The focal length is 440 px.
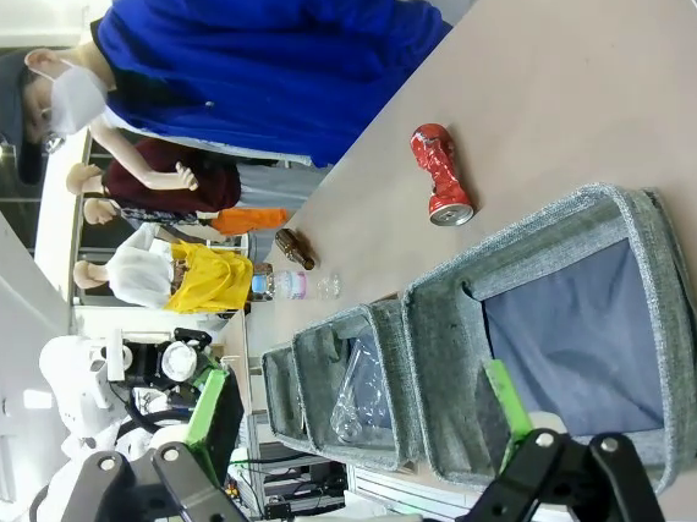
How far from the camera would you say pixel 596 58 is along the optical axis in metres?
0.34

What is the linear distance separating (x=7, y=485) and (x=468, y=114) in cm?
347.9

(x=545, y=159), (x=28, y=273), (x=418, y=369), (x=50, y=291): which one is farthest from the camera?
(x=50, y=291)

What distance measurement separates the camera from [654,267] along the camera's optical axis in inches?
9.30

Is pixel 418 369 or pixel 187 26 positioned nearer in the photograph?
pixel 418 369

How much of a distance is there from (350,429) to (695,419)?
557 mm

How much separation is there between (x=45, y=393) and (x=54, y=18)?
3471 mm

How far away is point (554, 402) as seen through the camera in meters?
0.39

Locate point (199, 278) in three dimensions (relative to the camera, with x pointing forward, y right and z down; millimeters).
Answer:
(2570, -893, 104)

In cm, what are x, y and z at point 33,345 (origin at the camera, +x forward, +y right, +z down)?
(333.2, -291.1, 78.5)

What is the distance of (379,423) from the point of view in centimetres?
67.2

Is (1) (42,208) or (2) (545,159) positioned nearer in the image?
(2) (545,159)

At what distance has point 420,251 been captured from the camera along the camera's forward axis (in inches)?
24.12

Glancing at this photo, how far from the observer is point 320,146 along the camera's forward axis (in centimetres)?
84.2

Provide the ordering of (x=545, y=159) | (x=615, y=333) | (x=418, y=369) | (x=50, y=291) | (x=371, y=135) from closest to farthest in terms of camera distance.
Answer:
1. (x=615, y=333)
2. (x=545, y=159)
3. (x=418, y=369)
4. (x=371, y=135)
5. (x=50, y=291)

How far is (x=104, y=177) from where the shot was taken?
1.93m

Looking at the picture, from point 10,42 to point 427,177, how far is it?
443.0 centimetres

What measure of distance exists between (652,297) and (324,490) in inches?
98.57

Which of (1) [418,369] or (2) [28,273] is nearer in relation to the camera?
(1) [418,369]

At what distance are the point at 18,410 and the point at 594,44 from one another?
397.7cm

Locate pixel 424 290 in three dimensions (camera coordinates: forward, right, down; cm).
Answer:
(48.3, 8.4, 3.2)

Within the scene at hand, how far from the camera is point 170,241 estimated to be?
2.62 metres

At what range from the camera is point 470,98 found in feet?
1.67
